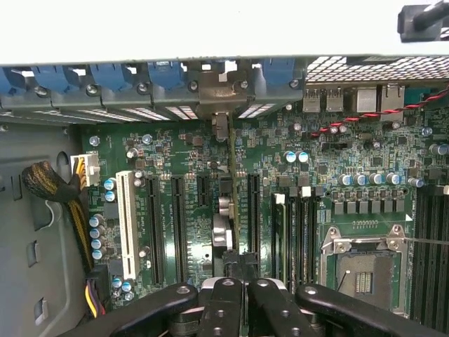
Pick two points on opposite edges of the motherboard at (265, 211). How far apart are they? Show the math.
Real span ≈ 27.7 cm
Edges: (89, 214), (418, 209)
Apparent span = √((418 − 89)² + (214 − 209)²) = 329 px
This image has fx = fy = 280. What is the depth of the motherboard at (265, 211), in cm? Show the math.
Depth = focal length × real span ÷ apparent span = 280 × 27.7 ÷ 329 = 23.6 cm
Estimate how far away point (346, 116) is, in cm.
21.6
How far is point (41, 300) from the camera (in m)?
0.175
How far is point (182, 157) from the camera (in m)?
0.223
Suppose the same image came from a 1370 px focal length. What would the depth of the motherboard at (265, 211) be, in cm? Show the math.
Depth = focal length × real span ÷ apparent span = 1370 × 27.7 ÷ 329 = 115.3 cm
